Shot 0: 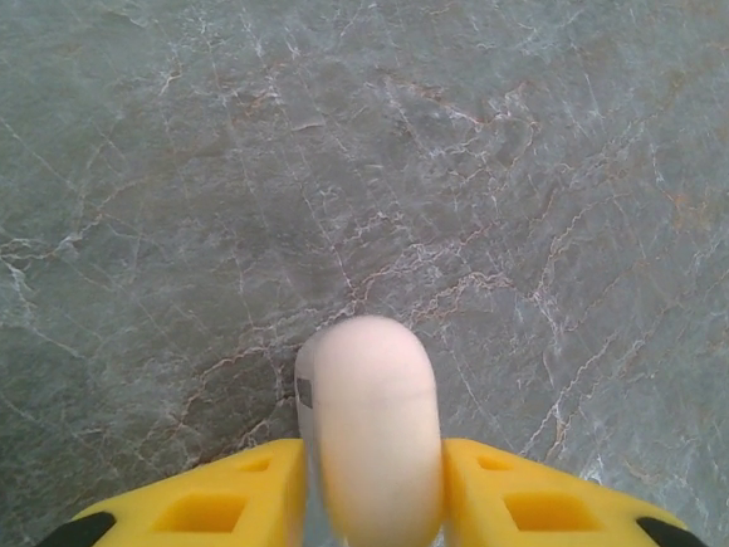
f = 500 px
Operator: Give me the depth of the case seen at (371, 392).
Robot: Maybe 3.1 inches.
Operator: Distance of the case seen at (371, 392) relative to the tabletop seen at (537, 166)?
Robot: Roughly 6.6 inches.
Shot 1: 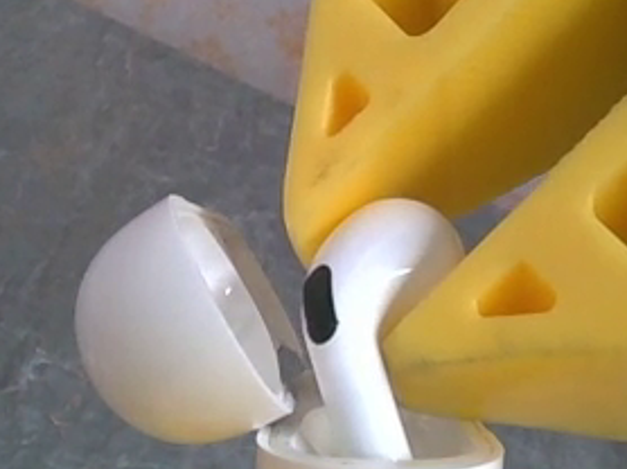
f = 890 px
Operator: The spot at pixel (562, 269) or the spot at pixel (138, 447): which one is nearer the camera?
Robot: The spot at pixel (562, 269), it seems.
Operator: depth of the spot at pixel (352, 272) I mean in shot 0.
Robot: Looks like 5.9 inches.
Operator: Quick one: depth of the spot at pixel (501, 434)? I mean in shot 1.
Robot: It's roughly 19.5 inches from the lens.
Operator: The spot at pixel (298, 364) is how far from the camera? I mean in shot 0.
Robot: It's roughly 5.1 inches from the lens.
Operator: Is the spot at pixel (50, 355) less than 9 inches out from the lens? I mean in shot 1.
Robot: No.
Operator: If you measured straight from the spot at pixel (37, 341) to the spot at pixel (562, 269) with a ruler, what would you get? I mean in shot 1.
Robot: Looks like 16.5 inches.
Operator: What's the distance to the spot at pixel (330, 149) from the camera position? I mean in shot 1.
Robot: Estimated at 3.4 inches.
